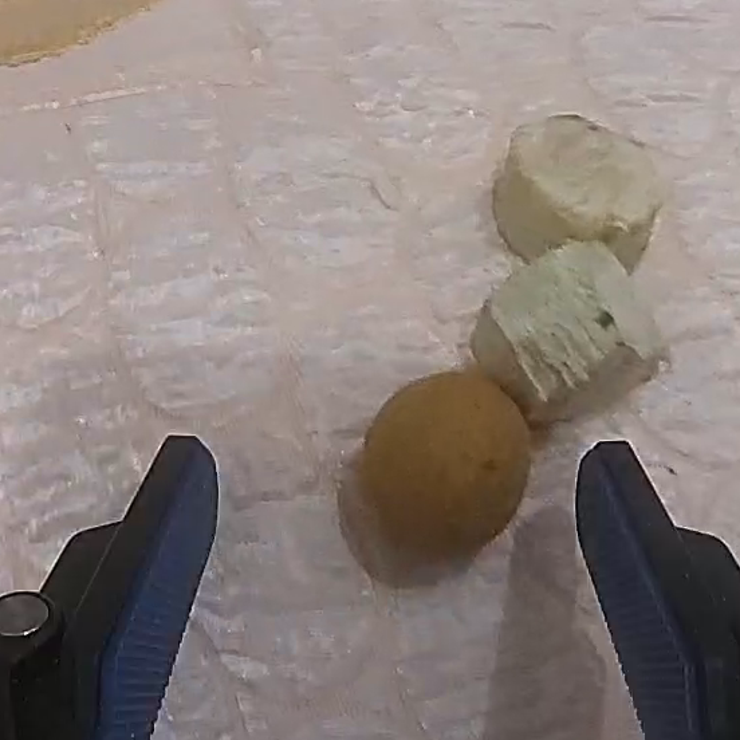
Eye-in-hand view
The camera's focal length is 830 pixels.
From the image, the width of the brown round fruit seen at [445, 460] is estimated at 0.024 meters.
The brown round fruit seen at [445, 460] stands 0.022 meters high.
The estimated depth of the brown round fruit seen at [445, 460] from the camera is 0.115 meters.
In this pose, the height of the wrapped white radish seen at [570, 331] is 0.025 meters.
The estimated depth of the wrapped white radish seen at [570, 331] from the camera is 0.124 meters.
